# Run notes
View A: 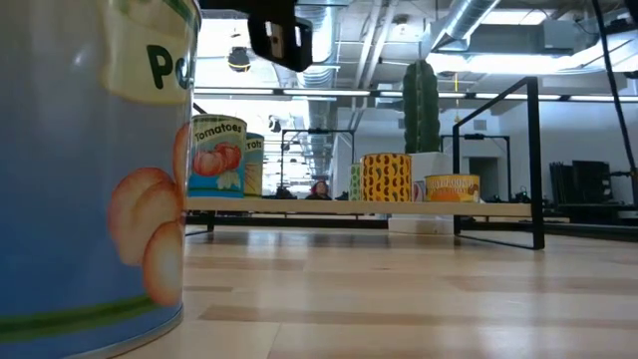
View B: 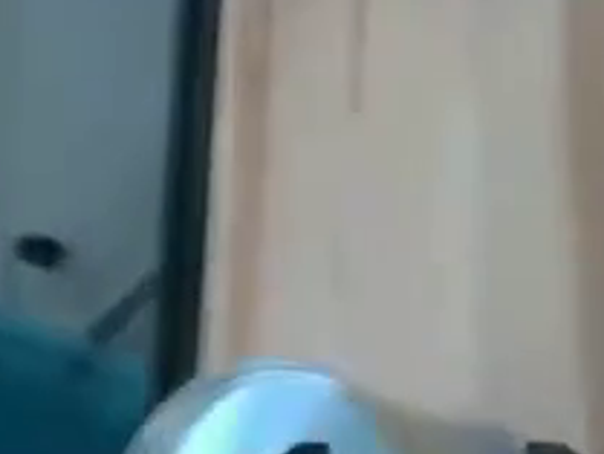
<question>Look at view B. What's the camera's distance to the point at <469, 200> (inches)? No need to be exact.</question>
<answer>12 in.</answer>
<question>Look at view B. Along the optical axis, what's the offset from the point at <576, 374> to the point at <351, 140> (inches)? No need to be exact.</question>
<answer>3 in.</answer>
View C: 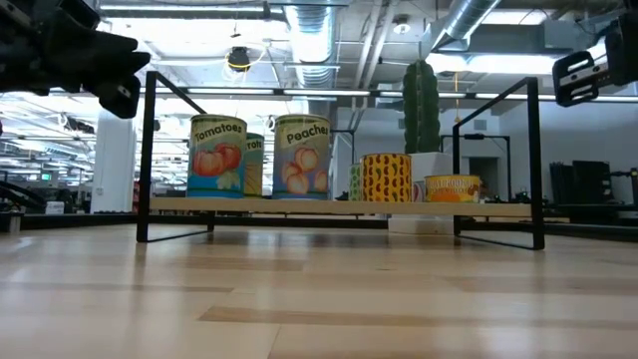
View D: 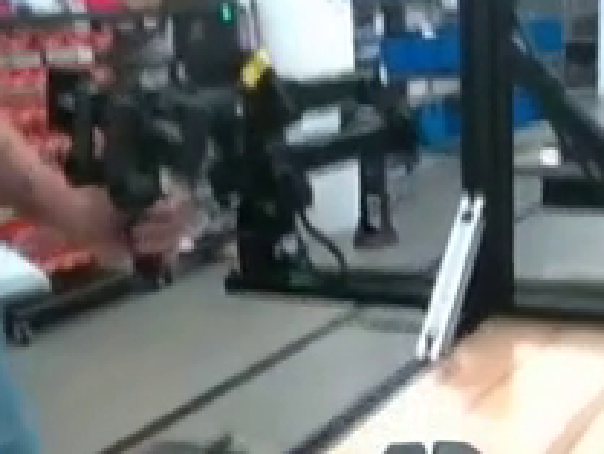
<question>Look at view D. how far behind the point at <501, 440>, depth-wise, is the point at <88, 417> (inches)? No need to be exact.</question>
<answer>83 in.</answer>
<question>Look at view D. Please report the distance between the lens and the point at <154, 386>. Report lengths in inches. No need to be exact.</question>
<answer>114 in.</answer>
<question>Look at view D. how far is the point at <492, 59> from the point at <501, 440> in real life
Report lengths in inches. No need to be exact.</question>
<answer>13 in.</answer>
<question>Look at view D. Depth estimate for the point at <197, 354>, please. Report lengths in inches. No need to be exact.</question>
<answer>125 in.</answer>
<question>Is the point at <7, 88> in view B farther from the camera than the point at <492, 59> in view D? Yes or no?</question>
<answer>Yes.</answer>
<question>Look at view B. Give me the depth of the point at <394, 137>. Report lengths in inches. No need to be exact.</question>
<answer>13 in.</answer>
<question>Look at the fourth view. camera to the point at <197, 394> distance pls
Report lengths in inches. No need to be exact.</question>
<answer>111 in.</answer>
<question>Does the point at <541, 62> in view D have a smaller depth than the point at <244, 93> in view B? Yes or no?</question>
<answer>No.</answer>
